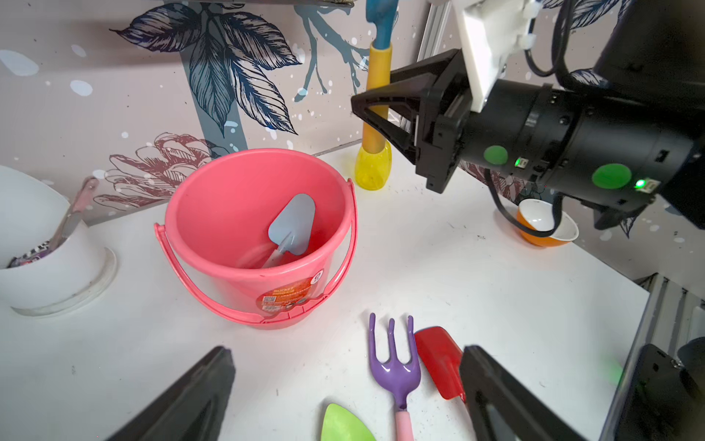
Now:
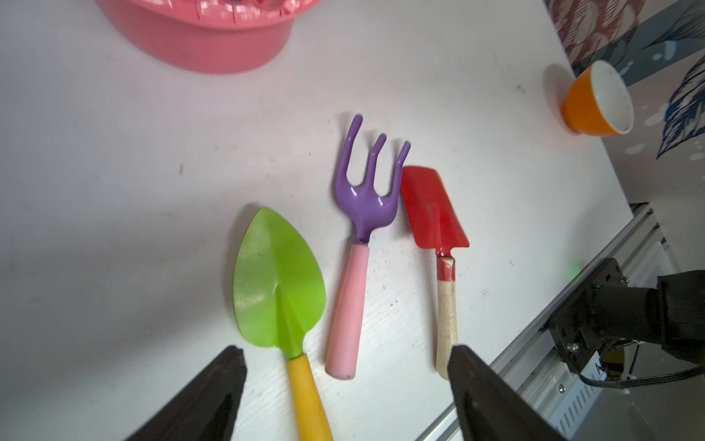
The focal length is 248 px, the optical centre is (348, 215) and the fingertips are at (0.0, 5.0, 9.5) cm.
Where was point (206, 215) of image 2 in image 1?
[296, 422]
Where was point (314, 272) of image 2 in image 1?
out of view
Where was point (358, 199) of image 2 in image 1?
[390, 373]
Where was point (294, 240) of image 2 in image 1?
[354, 423]
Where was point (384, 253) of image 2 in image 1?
[423, 412]
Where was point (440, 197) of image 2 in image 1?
[448, 348]
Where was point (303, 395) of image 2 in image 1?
out of view
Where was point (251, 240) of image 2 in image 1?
[326, 432]
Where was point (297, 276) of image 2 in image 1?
out of view
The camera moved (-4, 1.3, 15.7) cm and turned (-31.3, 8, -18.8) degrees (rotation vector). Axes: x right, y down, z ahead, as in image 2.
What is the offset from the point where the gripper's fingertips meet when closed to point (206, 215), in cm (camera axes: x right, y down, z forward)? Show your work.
In image 1: (296, 422)
Lens distortion: small, but non-square pixels can throw off triangulation
Depth ≈ 19.7 cm
Right of the camera = (x - centre x) * depth / focal length = (206 - 348) * 19.7 / 248 = -11.3 cm
Down from the camera = (y - centre y) * depth / focal length = (215 - 215) * 19.7 / 248 = 0.0 cm
From the fingertips = (right, down, depth) - fingertips = (-11.3, 0.0, 19.7) - (0.0, 5.0, 9.5) = (-11.3, -5.0, 10.2) cm
Between the fingers? no
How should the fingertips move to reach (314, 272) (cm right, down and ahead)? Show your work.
In image 1: out of view, so can't triangulate
Depth ≈ 21.2 cm
Right of the camera ≈ -2.9 cm
Down from the camera ≈ 4.6 cm
From the fingertips = (right, down, depth) - fingertips = (-2.9, 4.6, 21.2) - (0.0, 5.0, 9.5) = (-2.9, -0.4, 11.7) cm
Between the fingers? no
